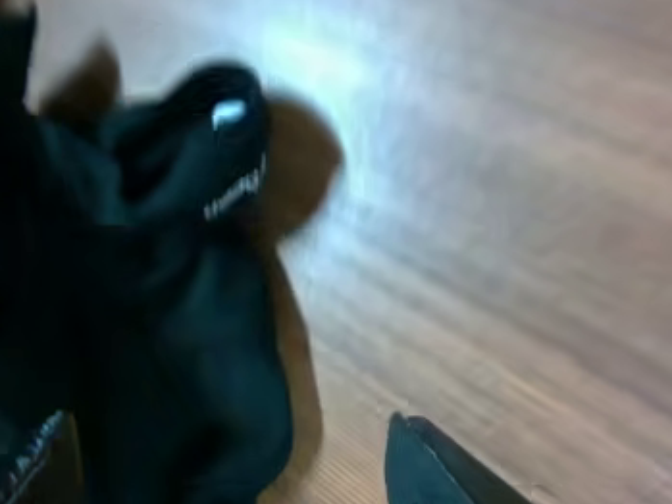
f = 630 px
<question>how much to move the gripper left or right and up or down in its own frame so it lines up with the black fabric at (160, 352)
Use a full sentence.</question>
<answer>It's 0.039 meters left and 0.095 meters down in the gripper's frame.</answer>
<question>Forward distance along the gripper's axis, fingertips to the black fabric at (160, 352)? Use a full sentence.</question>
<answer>The black fabric at (160, 352) lies ahead of the gripper tips, along the gripper axis, by 0.148 meters.</answer>
